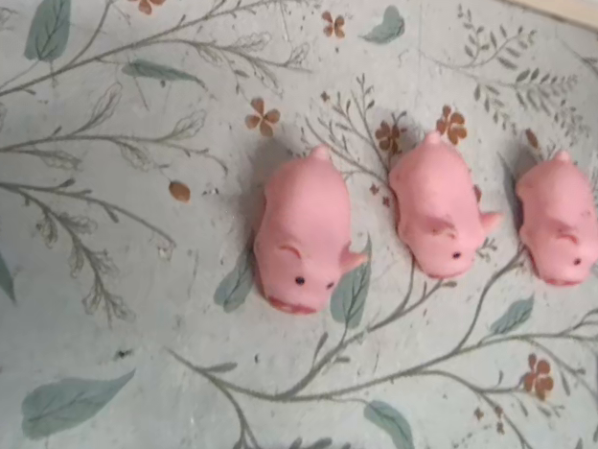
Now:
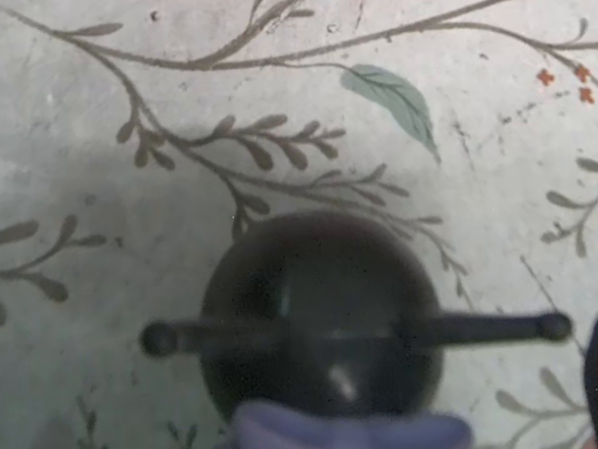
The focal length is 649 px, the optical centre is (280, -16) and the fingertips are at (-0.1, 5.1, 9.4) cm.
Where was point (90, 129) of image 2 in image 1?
[215, 445]
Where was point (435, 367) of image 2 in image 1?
out of view
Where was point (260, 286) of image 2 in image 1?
out of view
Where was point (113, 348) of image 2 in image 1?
out of view
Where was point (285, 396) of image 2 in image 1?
out of view
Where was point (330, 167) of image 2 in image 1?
out of view
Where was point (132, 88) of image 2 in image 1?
[241, 414]
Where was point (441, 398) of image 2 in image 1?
out of view
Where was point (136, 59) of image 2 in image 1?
[244, 392]
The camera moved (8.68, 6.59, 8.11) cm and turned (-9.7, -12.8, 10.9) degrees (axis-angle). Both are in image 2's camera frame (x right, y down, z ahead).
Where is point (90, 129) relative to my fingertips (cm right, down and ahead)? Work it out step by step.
In image 1: (215, 445)
Lens distortion: small
Corrected for the turn = (215, 445) rotated by (9.7, 12.8, -10.9) degrees = (431, 293)
Disparity in x = 431 − 90 = 341 px
Pixels from centre = 431 − 280 = 151 px
Depth = (focal length × move right − pixels from centre × move ahead) / disparity = (649 × 8.68 − 151 × 8.11) / 341 = (5633.32 − 1224.61) / 341 = 4408.71 / 341 = 12.9 cm
Right of the camera ≈ -3.8 cm
Down from the camera ≈ 2.7 cm
Offset = (right, down, depth) − fingertips = (-3.8, 2.7, 12.9) − (-0.1, 5.1, 9.4) = (-3.7, -2.4, 3.5) cm
If I closed now, would that point be between the fingertips? no
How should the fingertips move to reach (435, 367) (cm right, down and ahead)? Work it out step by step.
In image 1: out of view, so can't triangulate
Depth by eye ≈ 8.9 cm
Right of the camera ≈ 2.1 cm
Down from the camera ≈ 4.9 cm
Offset = (right, down, depth) − fingertips = (2.1, 4.9, 8.9) − (-0.1, 5.1, 9.4) = (2.2, -0.2, -0.5) cm
If I closed now, would that point be between the fingertips? maybe
